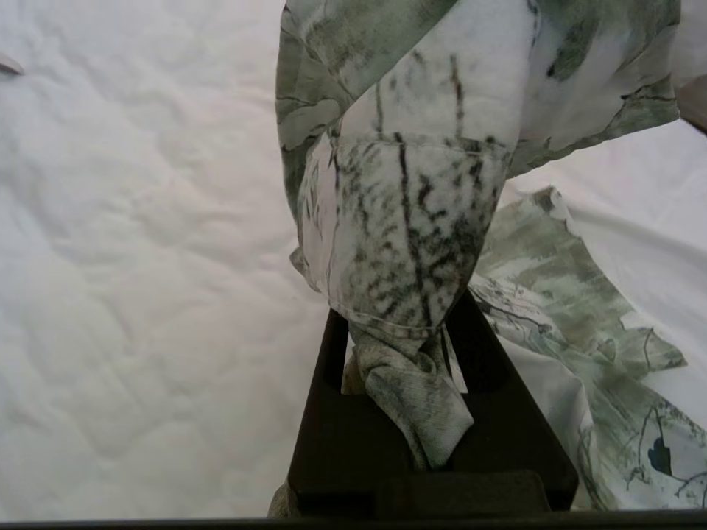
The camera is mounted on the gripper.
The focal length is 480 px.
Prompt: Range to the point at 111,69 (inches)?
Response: 20.3 inches.

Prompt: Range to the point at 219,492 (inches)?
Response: 12.3 inches.

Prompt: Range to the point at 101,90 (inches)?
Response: 19.7 inches.

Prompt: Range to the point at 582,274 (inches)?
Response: 12.8 inches.

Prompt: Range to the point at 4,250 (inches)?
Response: 16.1 inches.

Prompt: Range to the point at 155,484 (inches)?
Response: 12.3 inches.

